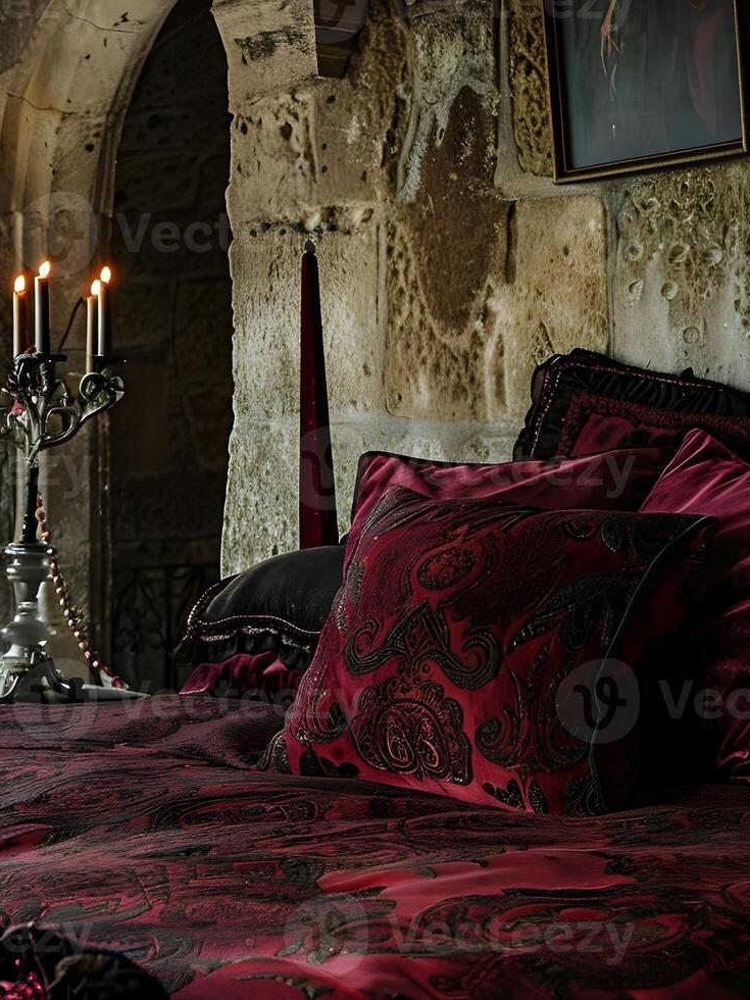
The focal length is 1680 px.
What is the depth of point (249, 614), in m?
2.34
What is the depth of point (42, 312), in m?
2.87
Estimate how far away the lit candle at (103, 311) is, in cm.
297.3
